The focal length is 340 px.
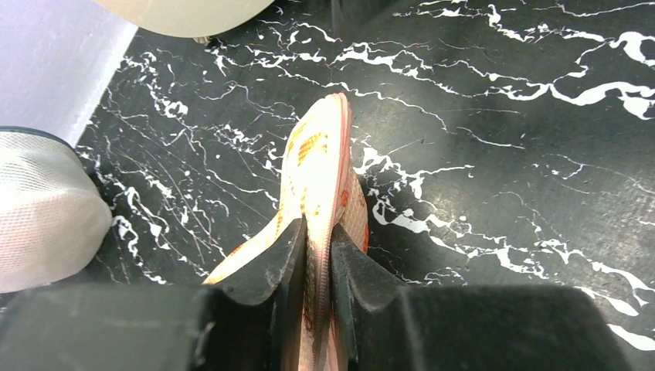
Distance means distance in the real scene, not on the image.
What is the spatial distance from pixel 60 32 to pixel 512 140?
60.0cm

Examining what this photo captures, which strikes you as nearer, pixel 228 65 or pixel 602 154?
pixel 602 154

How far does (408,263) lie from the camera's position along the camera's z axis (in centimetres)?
27.4

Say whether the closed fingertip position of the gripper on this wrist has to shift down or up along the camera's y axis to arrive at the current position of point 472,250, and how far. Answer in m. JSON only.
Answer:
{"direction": "down", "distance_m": 0.029}

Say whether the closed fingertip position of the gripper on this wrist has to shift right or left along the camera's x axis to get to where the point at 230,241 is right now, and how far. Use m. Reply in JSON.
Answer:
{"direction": "left", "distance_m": 0.095}

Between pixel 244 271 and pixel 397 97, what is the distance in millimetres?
262

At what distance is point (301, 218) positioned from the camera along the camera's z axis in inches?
5.46

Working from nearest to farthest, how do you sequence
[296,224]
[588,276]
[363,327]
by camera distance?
[363,327] → [296,224] → [588,276]

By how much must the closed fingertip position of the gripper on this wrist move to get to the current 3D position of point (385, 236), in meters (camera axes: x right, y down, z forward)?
(0.056, 0.023, 0.138)

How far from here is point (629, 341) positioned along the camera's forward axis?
0.207 m

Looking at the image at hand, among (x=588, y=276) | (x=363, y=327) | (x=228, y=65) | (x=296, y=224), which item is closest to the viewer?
(x=363, y=327)

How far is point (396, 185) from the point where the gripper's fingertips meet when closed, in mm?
160

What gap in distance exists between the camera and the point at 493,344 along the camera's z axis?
0.030 m

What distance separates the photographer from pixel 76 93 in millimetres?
520

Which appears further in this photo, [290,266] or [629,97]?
[629,97]

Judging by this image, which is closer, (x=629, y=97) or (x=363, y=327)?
(x=363, y=327)

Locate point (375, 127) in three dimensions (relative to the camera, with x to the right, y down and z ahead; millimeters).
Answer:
(50, -58, 314)

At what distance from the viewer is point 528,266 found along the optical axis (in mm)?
238

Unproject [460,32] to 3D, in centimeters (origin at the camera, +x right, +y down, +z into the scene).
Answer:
(12.5, -14.1, 29.9)

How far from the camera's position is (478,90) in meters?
0.281

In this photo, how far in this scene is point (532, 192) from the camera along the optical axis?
9.76 inches

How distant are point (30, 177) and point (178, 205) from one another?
0.149 metres

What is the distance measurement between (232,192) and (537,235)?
0.940 feet

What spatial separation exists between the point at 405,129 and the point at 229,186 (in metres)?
0.199

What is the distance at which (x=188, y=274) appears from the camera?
36.9 centimetres

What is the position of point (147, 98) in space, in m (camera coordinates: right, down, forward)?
(-0.249, -0.129, 0.474)

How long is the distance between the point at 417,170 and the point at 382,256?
0.262 ft
